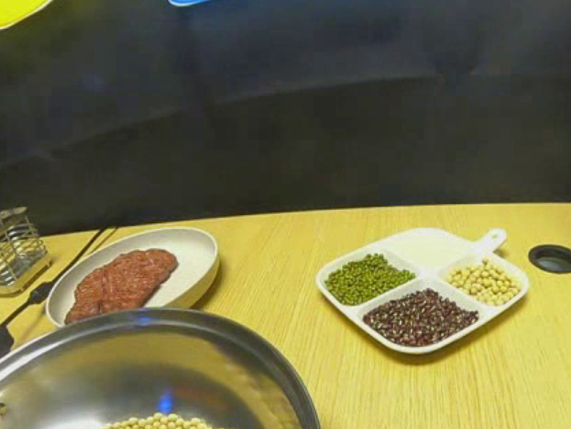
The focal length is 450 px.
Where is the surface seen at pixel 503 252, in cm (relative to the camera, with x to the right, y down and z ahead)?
(22.2, 3.9, 41.0)

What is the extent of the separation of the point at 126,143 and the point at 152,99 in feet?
0.287

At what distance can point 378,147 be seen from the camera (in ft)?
1.825

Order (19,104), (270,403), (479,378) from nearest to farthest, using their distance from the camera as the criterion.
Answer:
(270,403) < (479,378) < (19,104)

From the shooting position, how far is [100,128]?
2.065 ft

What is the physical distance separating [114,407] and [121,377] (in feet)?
0.083

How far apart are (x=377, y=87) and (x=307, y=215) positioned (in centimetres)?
21.0

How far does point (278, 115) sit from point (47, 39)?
1.369ft

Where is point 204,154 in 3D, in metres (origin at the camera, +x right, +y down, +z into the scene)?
(-0.115, -0.099, 0.615)

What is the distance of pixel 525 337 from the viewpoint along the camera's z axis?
0.940 ft

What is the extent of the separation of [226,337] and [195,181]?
0.422 meters

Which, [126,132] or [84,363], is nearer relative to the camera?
[84,363]

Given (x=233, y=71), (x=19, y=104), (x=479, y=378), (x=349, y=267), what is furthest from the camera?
(x=19, y=104)

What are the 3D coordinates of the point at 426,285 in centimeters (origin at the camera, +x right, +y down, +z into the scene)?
(12.2, 6.9, 36.3)

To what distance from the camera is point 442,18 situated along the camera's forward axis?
0.465m

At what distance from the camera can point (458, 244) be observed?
1.346ft

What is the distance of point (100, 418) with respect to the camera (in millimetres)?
261

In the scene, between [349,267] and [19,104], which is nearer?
[349,267]

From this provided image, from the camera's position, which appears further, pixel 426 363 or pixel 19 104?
pixel 19 104

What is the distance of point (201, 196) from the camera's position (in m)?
0.645

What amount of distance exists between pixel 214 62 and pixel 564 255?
0.499 meters

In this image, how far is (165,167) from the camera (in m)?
0.638

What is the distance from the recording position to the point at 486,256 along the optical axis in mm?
380
